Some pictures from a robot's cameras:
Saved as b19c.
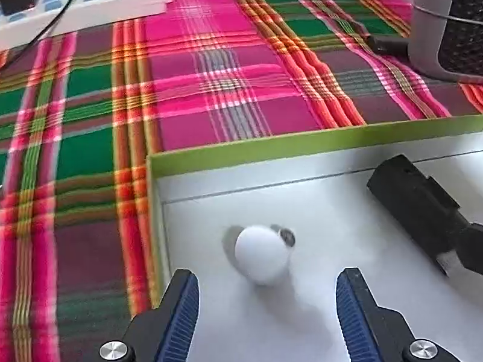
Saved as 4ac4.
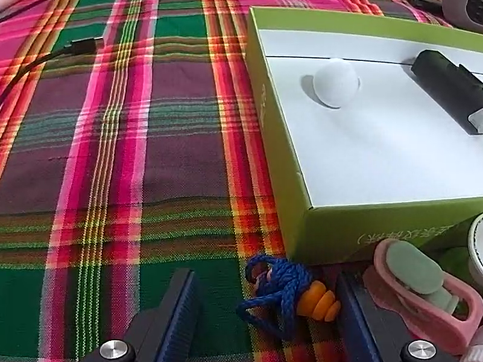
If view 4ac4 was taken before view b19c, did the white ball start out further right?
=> yes
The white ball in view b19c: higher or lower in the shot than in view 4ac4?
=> lower
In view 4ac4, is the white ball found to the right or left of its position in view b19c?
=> right
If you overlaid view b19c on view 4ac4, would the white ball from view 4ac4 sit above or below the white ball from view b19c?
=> above
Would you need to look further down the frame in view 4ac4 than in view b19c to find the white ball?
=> no
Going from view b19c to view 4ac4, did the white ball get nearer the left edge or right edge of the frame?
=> right edge
